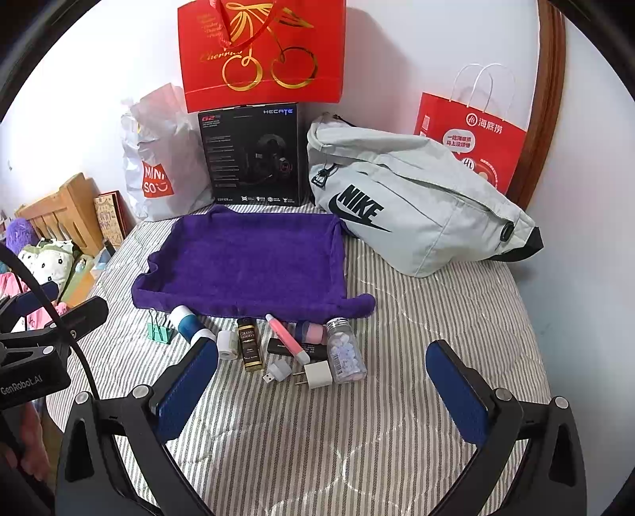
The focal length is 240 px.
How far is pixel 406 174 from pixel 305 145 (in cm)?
22.4

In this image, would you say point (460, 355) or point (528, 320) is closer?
point (460, 355)

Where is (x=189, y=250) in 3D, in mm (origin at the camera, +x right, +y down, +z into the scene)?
(-261, -39, 425)

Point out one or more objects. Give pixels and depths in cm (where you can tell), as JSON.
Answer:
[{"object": "green binder clip", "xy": [161, 330], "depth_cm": 29.6}, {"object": "clear pill bottle", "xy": [347, 351]}, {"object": "red paper bag", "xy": [472, 135], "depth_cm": 35.0}, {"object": "small white roll", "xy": [227, 344], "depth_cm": 28.0}, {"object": "black-and-gold bottle", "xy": [250, 345], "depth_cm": 29.8}, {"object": "white charger plug", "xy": [316, 375], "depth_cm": 26.1}]

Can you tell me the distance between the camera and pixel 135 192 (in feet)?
1.43

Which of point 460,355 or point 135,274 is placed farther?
point 135,274

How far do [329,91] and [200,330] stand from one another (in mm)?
421

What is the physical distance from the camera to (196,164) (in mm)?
451

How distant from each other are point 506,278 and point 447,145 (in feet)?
0.96

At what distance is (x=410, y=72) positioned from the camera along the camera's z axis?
357mm

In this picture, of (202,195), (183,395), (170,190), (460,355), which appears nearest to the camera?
(183,395)

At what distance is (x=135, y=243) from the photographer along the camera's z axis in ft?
1.48

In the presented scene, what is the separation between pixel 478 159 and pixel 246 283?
497mm

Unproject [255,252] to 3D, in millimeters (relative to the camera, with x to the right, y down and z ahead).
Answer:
(-120, -31, 423)

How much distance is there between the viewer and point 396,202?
34.9 cm

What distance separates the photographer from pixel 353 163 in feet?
1.36

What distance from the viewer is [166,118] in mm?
339

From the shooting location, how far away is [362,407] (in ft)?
0.83
